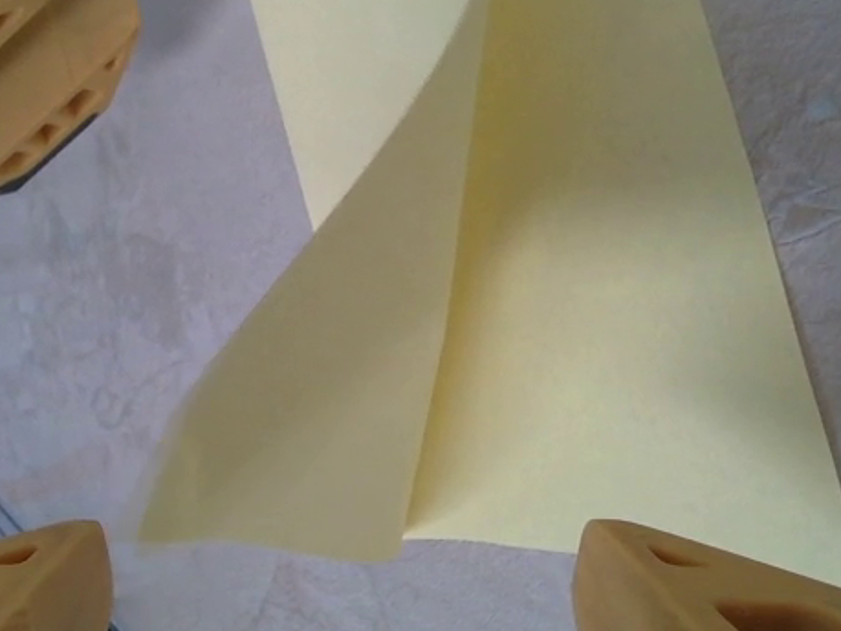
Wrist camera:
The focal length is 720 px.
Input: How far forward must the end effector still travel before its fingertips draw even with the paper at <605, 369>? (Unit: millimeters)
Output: Approx. 38 millimeters
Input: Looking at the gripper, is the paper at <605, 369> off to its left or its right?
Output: Right
